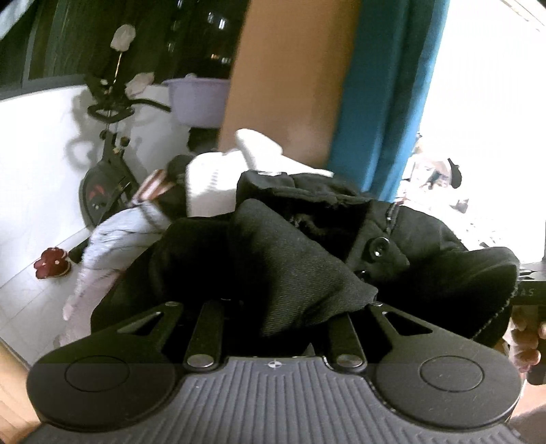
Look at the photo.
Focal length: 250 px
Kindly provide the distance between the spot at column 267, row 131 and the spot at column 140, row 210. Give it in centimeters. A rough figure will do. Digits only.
34
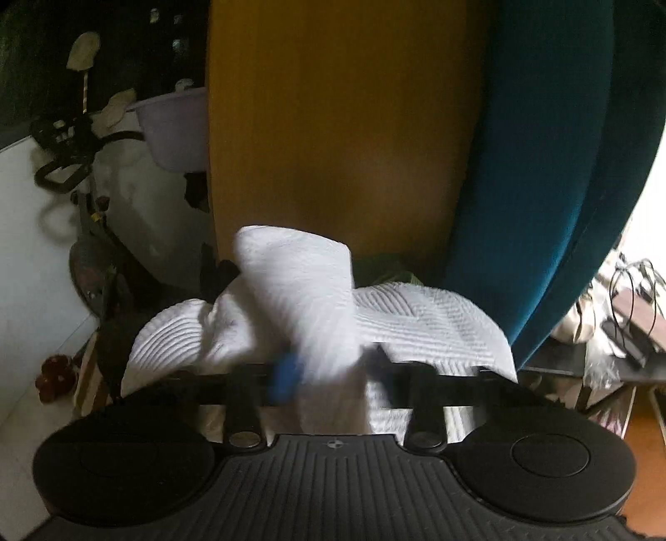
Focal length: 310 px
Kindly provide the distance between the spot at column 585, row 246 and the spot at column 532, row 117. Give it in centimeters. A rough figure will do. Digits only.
12
